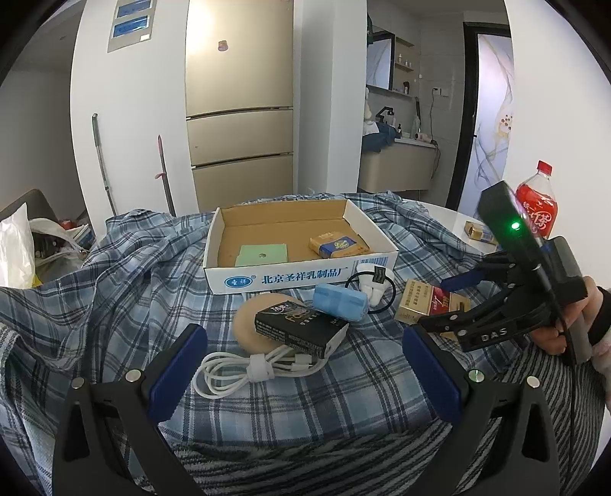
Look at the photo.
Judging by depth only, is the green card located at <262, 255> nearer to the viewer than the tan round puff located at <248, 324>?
no
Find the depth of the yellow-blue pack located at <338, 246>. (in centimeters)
32.8 cm
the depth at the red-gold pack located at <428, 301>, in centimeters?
23.2 cm
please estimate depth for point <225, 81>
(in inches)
31.5 in
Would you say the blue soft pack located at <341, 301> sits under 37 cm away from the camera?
yes
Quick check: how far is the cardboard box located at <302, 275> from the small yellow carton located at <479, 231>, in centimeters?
40.8 cm
